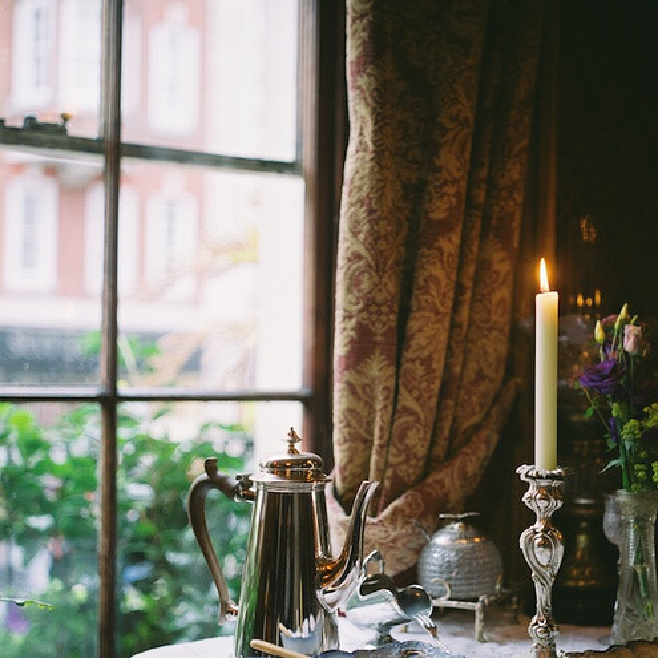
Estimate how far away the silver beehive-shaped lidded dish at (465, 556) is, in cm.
137.8
